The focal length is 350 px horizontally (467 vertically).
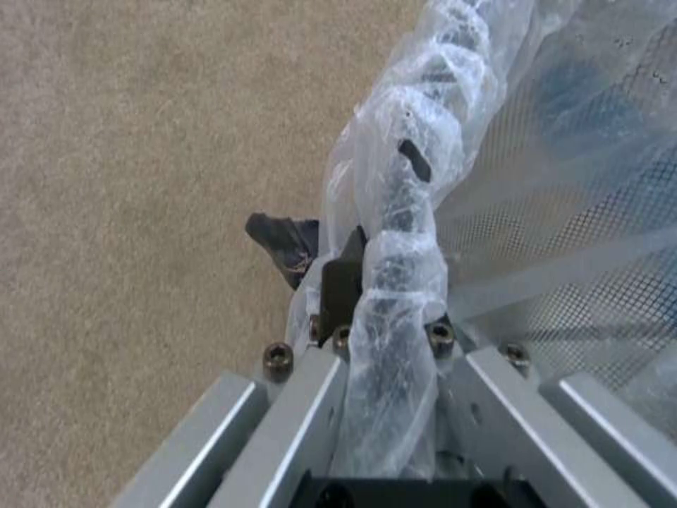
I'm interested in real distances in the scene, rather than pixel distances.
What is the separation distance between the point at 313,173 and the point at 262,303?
122 mm

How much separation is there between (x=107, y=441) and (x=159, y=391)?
0.048m

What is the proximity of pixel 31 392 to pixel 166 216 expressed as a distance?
0.152m

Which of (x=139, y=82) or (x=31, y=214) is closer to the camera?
(x=31, y=214)

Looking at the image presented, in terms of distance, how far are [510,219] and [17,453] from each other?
396 mm

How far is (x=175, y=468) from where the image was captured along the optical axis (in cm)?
6.5

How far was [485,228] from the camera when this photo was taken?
0.238m

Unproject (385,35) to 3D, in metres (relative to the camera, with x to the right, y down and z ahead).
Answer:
(0.059, -0.220, 0.451)

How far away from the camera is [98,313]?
0.306 meters

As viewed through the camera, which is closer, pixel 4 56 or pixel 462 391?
pixel 462 391

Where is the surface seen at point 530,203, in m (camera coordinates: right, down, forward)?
(0.122, -0.026, 0.220)

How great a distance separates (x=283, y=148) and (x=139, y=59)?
0.566 feet

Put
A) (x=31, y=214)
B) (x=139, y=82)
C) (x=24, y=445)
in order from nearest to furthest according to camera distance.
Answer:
(x=24, y=445) → (x=31, y=214) → (x=139, y=82)

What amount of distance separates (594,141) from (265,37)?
1.156ft

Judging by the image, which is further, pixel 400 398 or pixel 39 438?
pixel 39 438

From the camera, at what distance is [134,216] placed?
33.2 centimetres

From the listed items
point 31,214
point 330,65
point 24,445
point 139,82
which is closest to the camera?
point 24,445

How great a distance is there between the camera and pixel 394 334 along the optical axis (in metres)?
0.106

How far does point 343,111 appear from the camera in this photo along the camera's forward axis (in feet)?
1.342

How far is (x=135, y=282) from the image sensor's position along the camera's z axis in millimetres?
318

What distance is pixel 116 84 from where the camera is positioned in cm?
36.0

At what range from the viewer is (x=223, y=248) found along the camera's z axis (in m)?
0.342

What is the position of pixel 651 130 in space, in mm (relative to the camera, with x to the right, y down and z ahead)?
(160, -50, 177)
